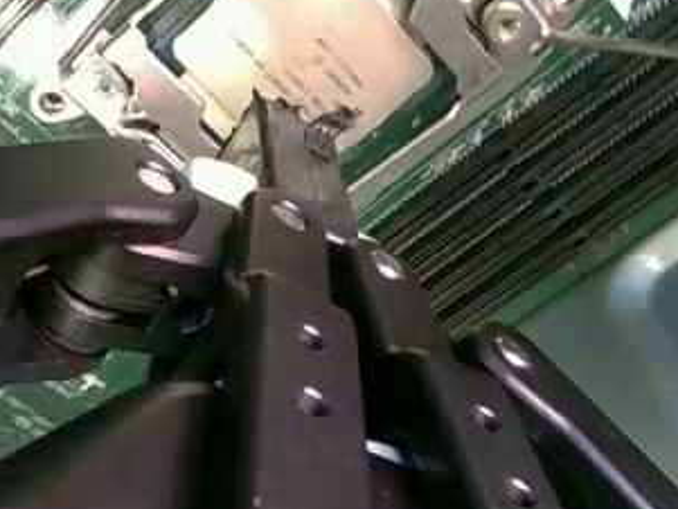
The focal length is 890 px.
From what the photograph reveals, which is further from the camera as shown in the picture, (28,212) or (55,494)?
(28,212)

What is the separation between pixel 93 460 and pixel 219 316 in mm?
32

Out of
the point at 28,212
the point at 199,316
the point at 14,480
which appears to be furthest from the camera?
the point at 199,316

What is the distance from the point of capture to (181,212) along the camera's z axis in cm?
11.0

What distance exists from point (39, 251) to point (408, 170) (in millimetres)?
120

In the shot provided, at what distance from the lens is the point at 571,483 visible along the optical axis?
11.1 centimetres

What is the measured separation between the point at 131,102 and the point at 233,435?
0.121 meters

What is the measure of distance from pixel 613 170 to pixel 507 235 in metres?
0.027

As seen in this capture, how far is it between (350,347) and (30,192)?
0.039m

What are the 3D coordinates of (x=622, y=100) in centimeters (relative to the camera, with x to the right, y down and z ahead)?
(6.0, -3.3, 20.0)

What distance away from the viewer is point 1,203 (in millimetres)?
89

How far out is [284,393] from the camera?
84mm

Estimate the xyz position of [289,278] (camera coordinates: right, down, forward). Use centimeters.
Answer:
(-0.6, 0.3, 10.7)

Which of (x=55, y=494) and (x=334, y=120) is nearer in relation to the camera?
(x=55, y=494)

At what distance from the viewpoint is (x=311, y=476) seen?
76 millimetres

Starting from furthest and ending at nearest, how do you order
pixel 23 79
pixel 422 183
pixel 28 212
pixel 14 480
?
pixel 422 183 > pixel 23 79 > pixel 28 212 > pixel 14 480

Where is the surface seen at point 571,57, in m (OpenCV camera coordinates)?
(0.049, -0.042, 0.197)

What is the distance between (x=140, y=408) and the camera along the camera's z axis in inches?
3.23

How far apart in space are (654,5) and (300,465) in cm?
15.2

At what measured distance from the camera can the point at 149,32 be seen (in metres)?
0.176

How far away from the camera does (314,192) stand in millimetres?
140

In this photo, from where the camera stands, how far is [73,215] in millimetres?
96
